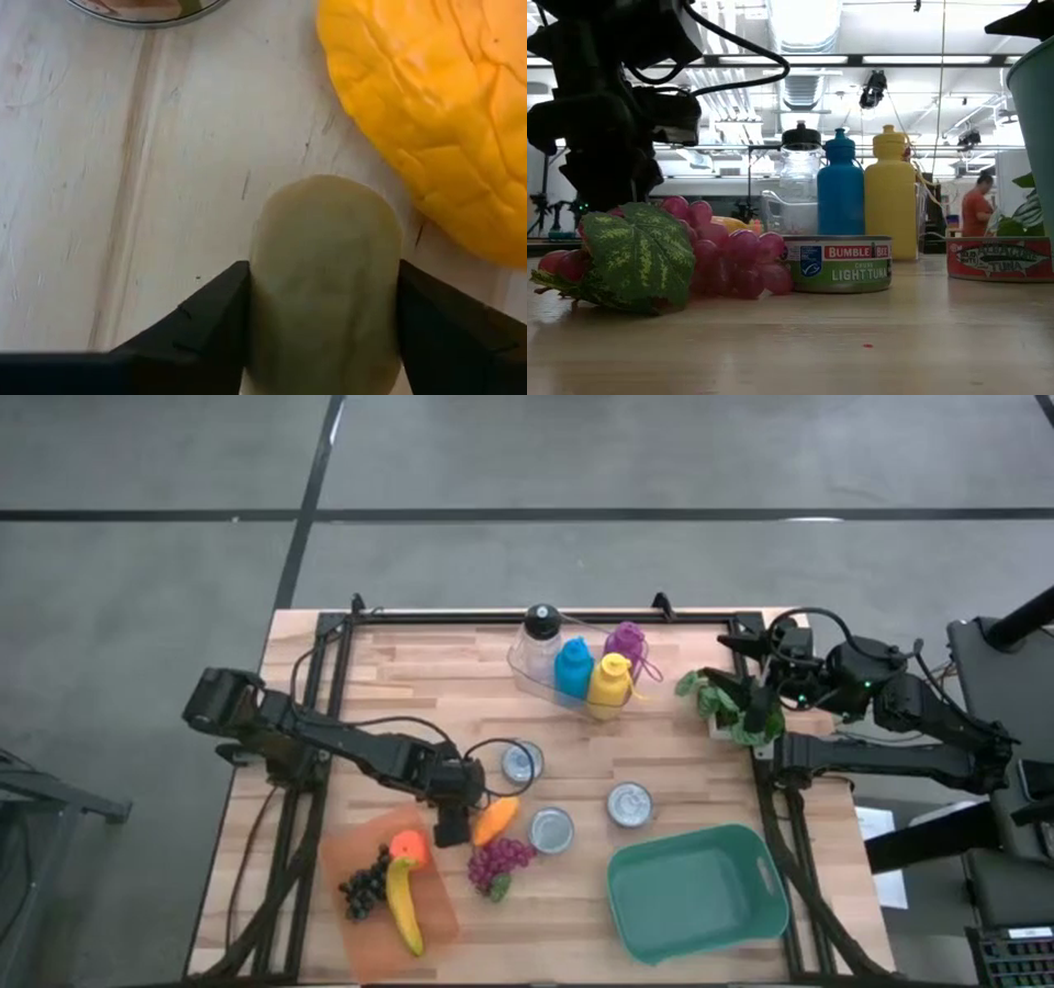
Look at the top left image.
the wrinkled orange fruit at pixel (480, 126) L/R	right
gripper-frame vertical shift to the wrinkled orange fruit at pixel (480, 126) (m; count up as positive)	0.04
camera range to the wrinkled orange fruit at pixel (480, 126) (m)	0.08
